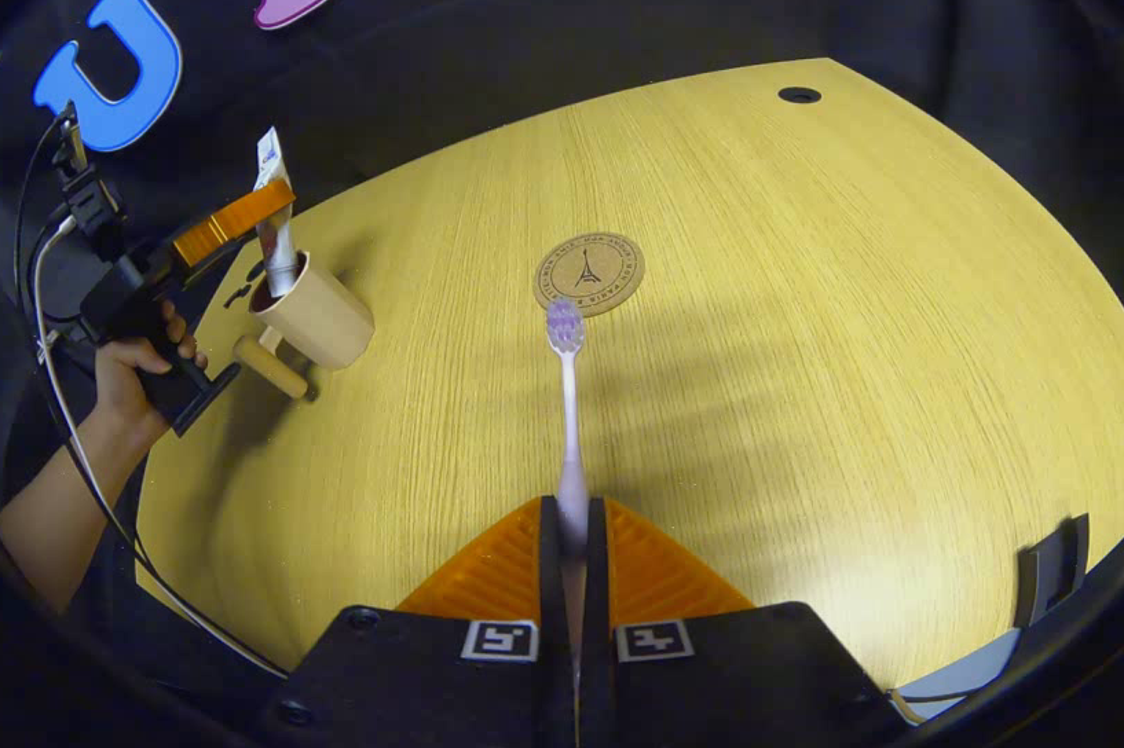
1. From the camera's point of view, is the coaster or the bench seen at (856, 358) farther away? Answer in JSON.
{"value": "coaster"}
